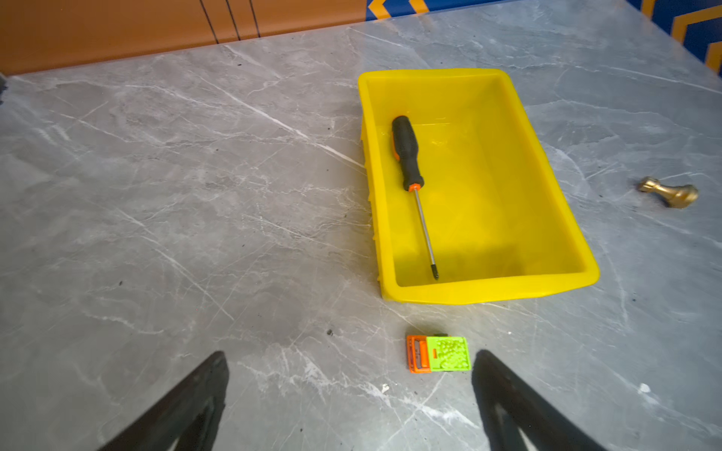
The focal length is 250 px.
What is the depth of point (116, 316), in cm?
24.8
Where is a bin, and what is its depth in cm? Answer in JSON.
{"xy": [488, 292], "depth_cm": 19.5}
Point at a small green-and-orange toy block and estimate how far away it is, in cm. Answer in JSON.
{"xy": [437, 354], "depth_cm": 21.8}
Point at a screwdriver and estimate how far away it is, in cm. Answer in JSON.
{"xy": [408, 156], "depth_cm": 30.5}
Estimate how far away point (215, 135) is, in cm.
34.1
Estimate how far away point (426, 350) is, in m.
0.220
